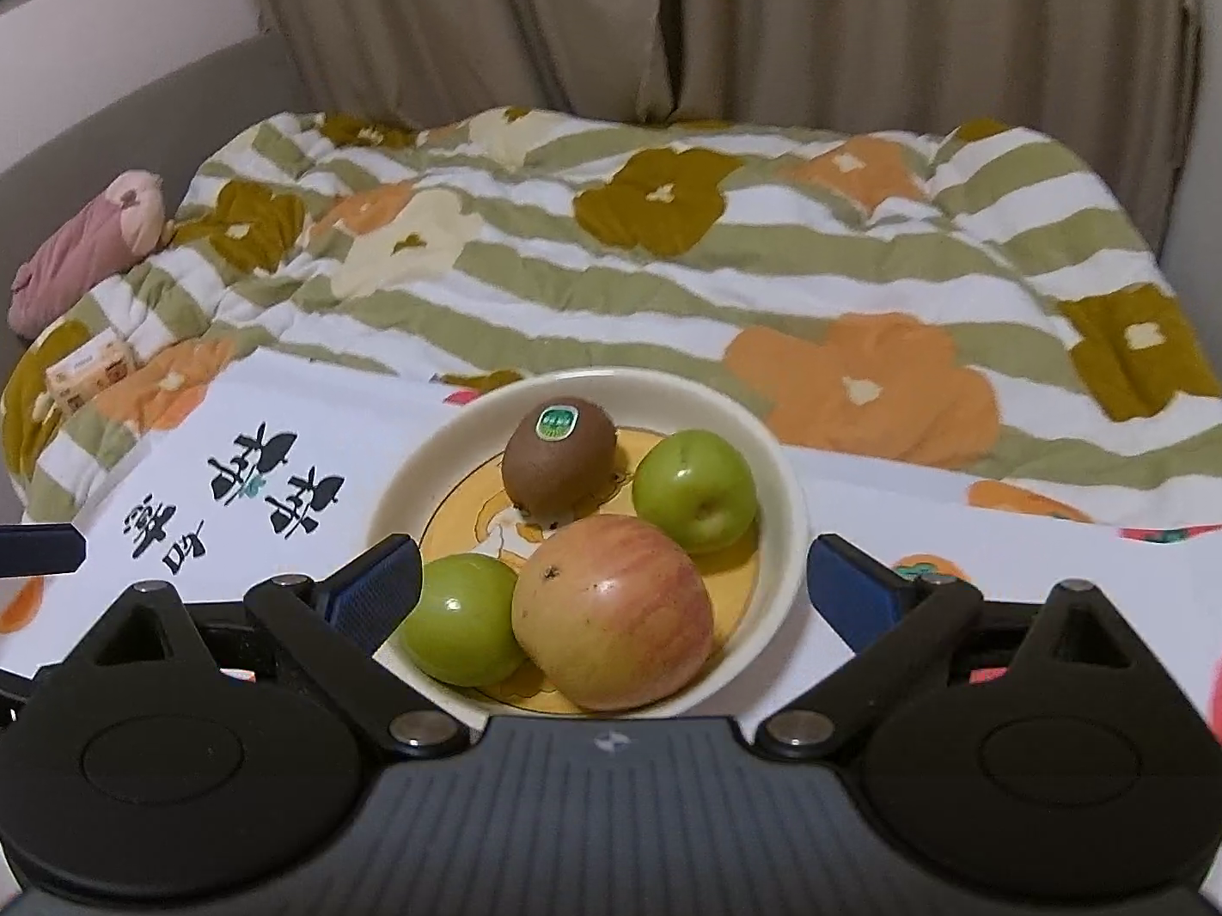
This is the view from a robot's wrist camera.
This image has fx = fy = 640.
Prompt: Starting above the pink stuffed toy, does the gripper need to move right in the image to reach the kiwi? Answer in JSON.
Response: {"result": "yes"}

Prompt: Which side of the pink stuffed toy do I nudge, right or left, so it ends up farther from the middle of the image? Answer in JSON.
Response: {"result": "right"}

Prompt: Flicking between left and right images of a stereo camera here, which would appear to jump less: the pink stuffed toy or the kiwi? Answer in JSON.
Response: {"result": "the pink stuffed toy"}

